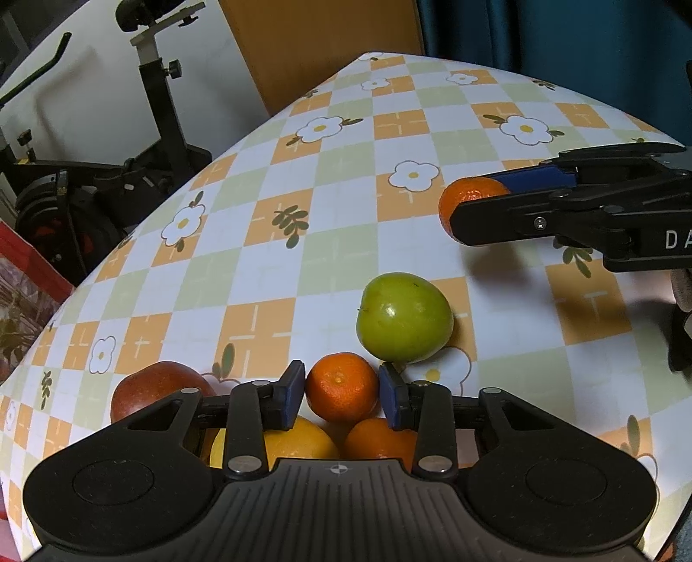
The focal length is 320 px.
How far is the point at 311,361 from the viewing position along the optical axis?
0.187m

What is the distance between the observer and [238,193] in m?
0.300

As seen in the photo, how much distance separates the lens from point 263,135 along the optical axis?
35.7 centimetres

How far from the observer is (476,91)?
306mm

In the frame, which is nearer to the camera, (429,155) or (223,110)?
(429,155)

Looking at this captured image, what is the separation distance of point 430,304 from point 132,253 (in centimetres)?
31.8

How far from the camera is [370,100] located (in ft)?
1.115

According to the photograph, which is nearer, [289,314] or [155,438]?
[155,438]

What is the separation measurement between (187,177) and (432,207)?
87.1 cm

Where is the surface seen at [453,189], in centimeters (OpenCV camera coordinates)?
(5.2, -4.6, 13.6)

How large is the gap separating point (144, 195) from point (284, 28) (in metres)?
0.695

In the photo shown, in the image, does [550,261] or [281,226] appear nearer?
[550,261]

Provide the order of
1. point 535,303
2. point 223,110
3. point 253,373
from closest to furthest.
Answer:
point 535,303 → point 253,373 → point 223,110

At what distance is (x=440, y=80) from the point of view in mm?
337

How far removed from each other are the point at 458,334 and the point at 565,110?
0.311 m

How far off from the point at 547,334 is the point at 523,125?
0.225 meters

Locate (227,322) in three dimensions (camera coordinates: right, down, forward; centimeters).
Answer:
(-7.9, 2.2, 21.8)

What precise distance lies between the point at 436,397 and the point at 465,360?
0.264ft

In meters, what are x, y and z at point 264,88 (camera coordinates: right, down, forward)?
(-0.127, -0.347, 0.465)

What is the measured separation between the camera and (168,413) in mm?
84

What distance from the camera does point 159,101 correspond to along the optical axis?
0.642 metres

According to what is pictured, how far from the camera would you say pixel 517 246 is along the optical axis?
190 millimetres

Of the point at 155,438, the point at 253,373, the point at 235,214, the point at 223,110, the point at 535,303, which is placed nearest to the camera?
the point at 155,438
